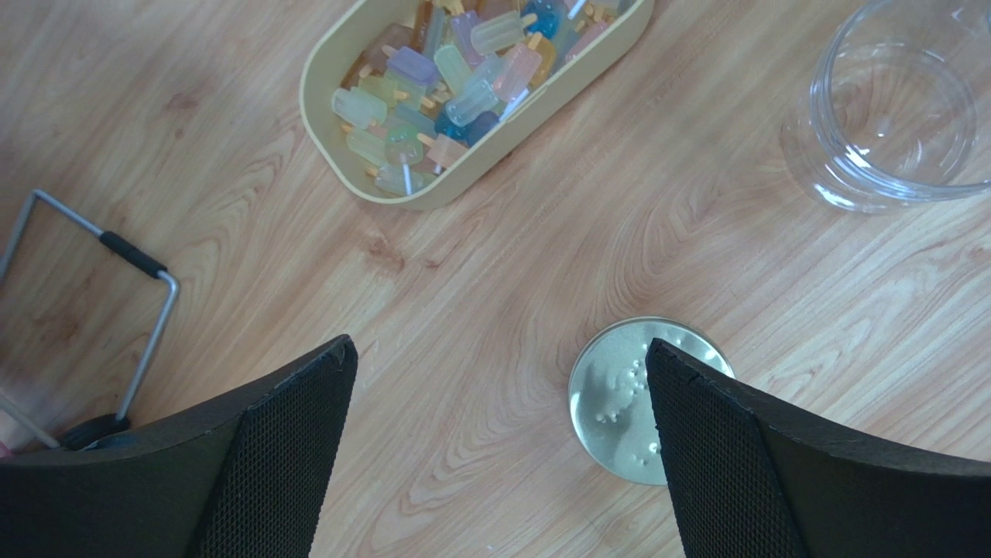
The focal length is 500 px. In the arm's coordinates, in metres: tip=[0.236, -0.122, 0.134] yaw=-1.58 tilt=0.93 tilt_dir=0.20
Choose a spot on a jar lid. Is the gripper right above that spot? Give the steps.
Jar lid: pixel (617, 401)
Where the gripper would land: (565, 325)
Offset right in the image ≈ 0.028 m
Offset up in the image ≈ -0.038 m
Image right, in the arm's axes = (cos(yaw), sin(yaw)) = (cos(-1.58), sin(-1.58)) = (-0.009, -1.000)
Image up, in the arm's axes = (-sin(yaw), cos(yaw)) = (1.000, -0.009)
Move = offset right × image right + offset up × image up = 0.028 × (-0.009, -1.000) + (-0.038) × (1.000, -0.009) = (-0.038, -0.028) m
Target = tip + move = (0.236, -0.122) + (-0.038, -0.028) = (0.198, -0.150) m
Distance to move = √((-0.038)² + (-0.028)²) = 0.047 m
Lined up (within 0.02 m)? 0.047 ≥ 0.02, so no
